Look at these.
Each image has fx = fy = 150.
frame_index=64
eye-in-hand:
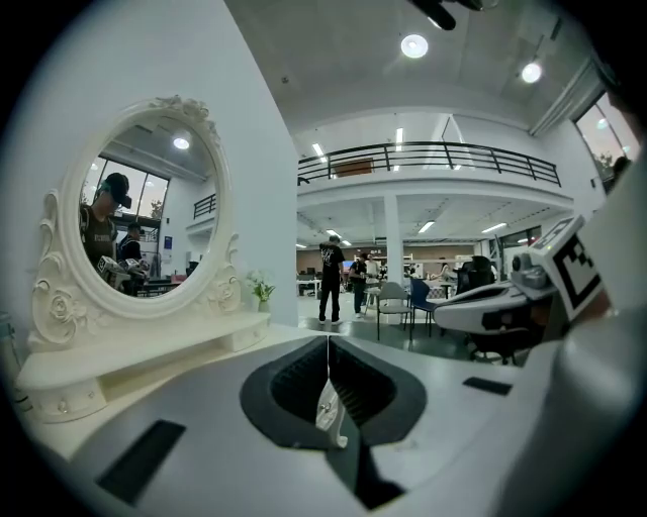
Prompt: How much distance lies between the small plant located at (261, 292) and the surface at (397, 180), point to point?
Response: 3.04 m.

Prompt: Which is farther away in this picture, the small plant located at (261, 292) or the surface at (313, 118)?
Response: The surface at (313, 118).

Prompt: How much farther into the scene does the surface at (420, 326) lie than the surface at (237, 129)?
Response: 1.78 m.

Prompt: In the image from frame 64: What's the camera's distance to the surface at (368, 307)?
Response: 3.59 m.

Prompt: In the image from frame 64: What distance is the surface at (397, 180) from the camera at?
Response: 2.56 m.

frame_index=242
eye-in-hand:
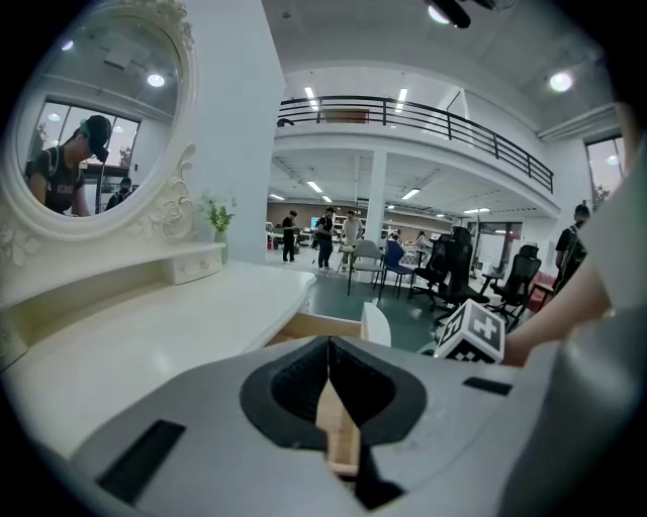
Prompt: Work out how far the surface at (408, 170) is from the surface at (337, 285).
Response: 3.02 m.

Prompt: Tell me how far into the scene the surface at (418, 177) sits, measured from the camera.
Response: 3.19 m.

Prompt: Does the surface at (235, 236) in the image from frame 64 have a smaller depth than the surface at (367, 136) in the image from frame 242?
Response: Yes.

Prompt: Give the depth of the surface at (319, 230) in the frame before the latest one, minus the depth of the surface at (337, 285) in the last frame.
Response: 2.17 m.

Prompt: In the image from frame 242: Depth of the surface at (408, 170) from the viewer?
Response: 2.91 m.

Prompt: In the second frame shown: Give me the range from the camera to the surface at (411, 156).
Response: 2.20 m.

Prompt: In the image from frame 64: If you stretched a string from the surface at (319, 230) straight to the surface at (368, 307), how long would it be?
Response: 2.70 m.

